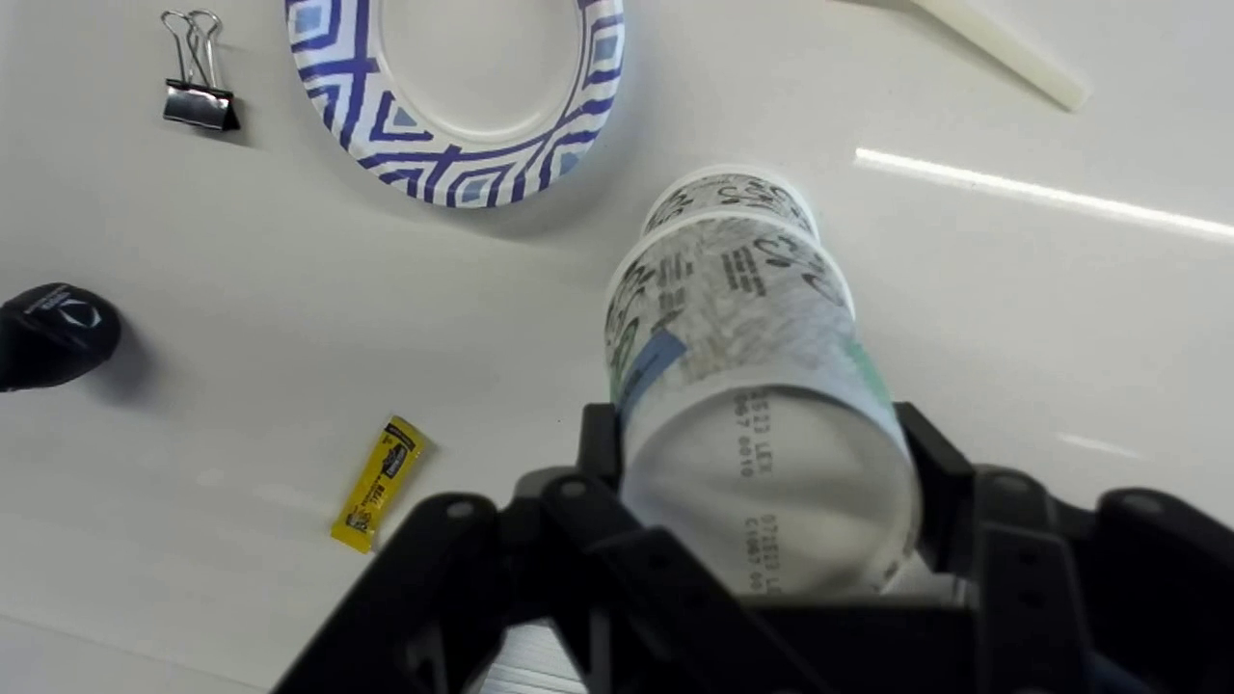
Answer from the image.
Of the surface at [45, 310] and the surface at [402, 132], the surface at [402, 132] is lower.
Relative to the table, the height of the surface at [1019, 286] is 0.0 centimetres.
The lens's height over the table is 34.9 centimetres.
